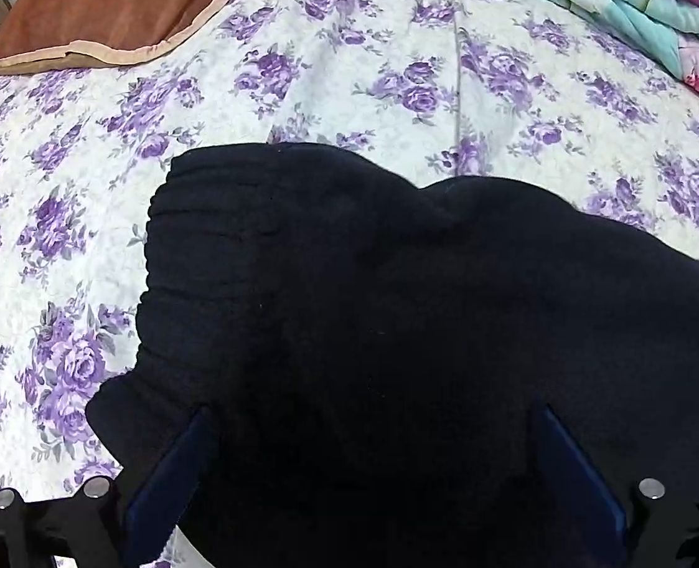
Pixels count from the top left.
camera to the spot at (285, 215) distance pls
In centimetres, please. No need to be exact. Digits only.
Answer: 12
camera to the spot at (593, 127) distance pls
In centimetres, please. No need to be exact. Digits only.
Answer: 19
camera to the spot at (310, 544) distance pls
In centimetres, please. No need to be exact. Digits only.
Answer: 10
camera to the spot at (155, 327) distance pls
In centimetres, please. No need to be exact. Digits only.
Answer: 12
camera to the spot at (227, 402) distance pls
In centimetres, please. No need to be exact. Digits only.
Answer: 11
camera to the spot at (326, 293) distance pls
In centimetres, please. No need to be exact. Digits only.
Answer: 12
